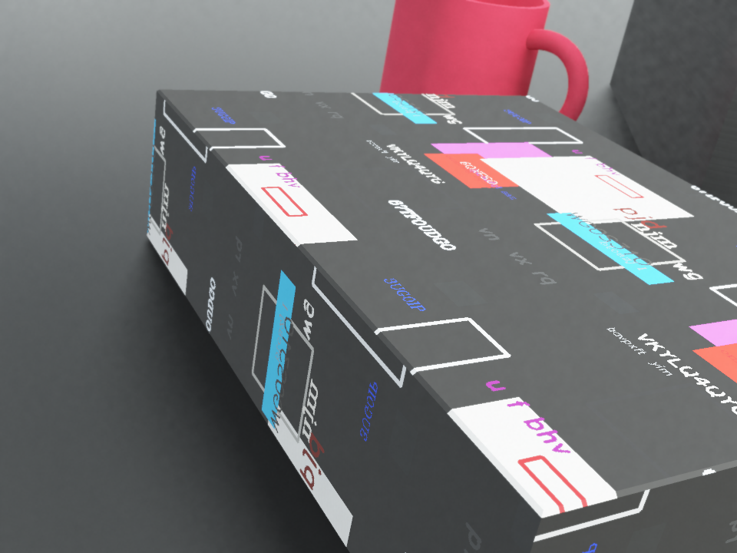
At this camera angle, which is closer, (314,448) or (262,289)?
(314,448)

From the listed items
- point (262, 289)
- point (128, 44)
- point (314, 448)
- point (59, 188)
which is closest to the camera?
point (314, 448)

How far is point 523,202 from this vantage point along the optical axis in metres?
0.28

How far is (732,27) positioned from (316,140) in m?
0.23

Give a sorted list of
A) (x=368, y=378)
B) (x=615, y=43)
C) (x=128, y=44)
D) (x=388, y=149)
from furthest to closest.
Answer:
(x=615, y=43) > (x=128, y=44) > (x=388, y=149) > (x=368, y=378)

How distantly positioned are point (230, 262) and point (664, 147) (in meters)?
0.31

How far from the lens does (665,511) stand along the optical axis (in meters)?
0.17

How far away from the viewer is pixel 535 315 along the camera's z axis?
212 millimetres

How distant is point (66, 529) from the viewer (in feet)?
0.68

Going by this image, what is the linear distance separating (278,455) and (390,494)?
55 millimetres

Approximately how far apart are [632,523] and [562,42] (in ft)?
1.07

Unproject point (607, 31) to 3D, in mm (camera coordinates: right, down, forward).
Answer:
(233, -238, 898)

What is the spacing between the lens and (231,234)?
26.3cm

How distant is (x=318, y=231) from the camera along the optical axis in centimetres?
23.3

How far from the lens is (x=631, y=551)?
0.17 m

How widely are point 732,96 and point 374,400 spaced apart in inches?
10.70

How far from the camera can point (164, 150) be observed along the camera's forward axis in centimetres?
31.2

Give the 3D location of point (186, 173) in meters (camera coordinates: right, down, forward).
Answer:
(-0.058, -0.033, 0.294)

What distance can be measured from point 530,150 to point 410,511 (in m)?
0.17

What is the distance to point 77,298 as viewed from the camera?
0.29 meters

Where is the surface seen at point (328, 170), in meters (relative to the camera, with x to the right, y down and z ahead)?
(-0.012, -0.031, 0.273)

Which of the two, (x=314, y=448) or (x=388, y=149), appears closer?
(x=314, y=448)
